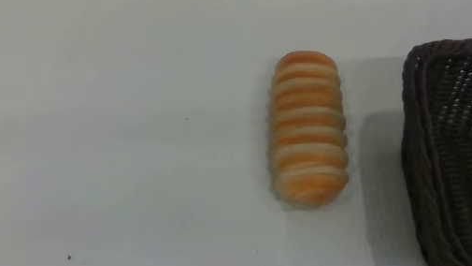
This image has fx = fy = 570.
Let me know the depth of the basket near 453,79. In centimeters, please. around 46 centimeters
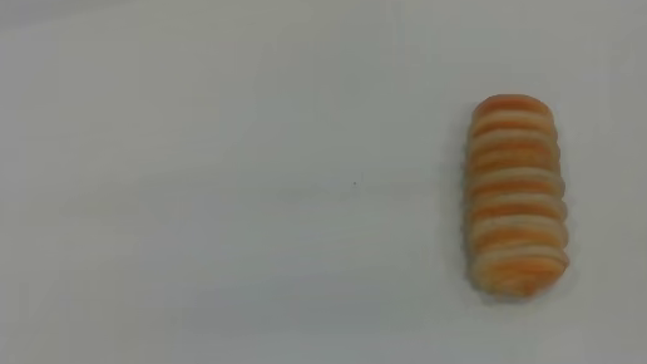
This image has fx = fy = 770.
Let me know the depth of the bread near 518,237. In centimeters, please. around 47 centimeters
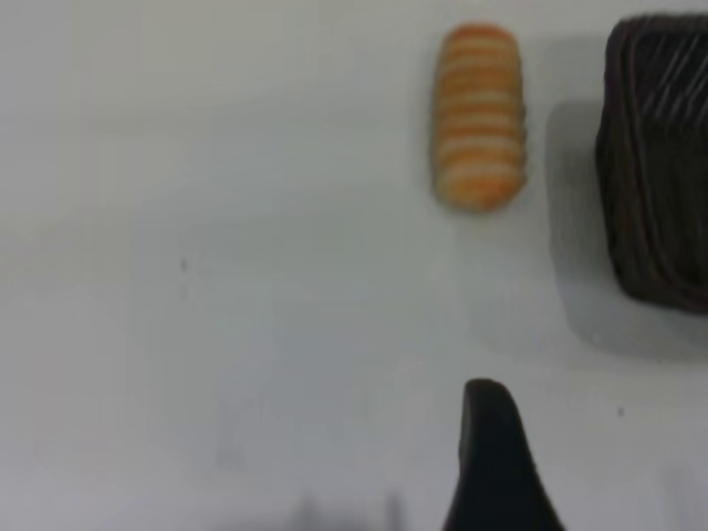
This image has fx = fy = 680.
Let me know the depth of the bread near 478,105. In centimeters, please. around 47 centimeters
